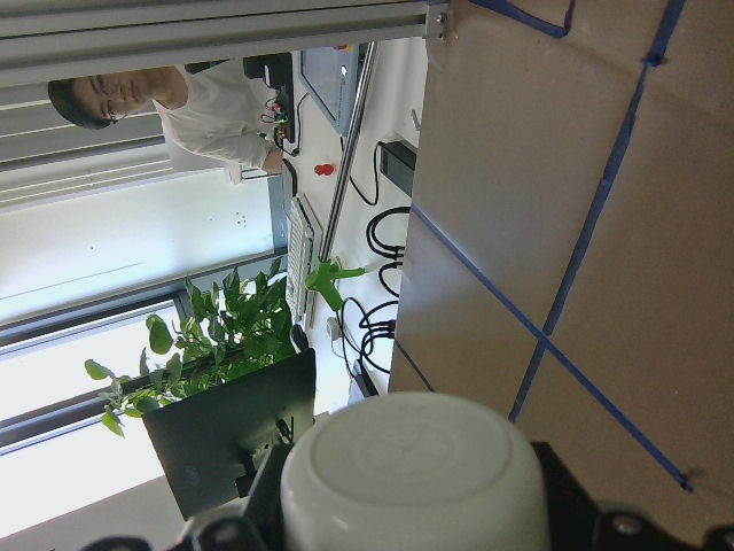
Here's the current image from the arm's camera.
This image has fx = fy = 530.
Of the spot at pixel (497, 386) and the spot at pixel (587, 68), the shallower in depth is the spot at pixel (587, 68).
Of the spot at pixel (530, 533) and the spot at pixel (115, 31), the one with the larger depth is the spot at pixel (115, 31).
Relative to the camera, the spot at pixel (1, 226) sits at a depth of 3.227 meters.
Relative to the camera, the spot at pixel (622, 359) sits at a depth of 0.415 meters.
The estimated depth of the spot at pixel (577, 349) from the camera is 0.457 meters.
